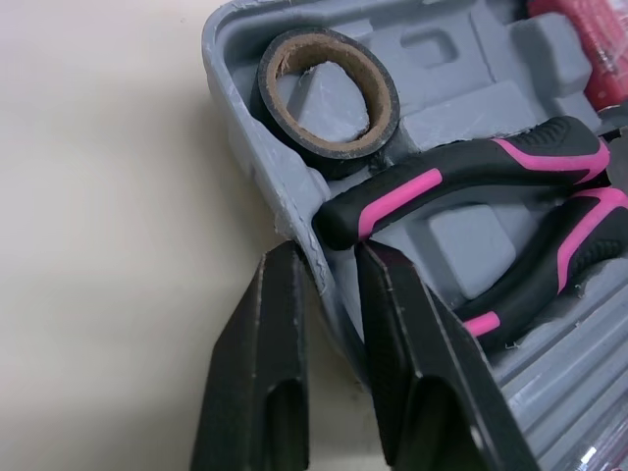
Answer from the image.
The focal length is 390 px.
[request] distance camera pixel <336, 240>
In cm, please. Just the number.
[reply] 8.6
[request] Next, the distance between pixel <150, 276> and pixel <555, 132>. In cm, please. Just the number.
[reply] 12.3
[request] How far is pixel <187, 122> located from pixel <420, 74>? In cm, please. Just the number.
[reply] 7.5
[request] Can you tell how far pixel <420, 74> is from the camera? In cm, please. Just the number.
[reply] 12.4
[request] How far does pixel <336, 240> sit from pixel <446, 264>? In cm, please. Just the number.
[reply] 4.0
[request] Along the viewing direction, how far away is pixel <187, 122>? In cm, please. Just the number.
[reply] 10.5
